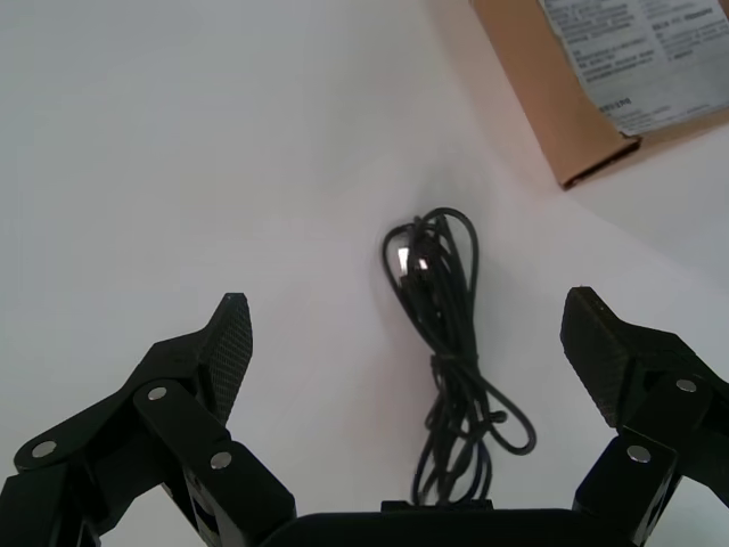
Tell me the distance from the viewpoint to the spot at pixel (x=289, y=123). Measure in m. Just the number. 0.215
depth of the spot at pixel (x=224, y=450)
Measure in m. Just the number. 0.082
how about the spot at pixel (x=285, y=181), is it farther than 0.4 m from the camera No
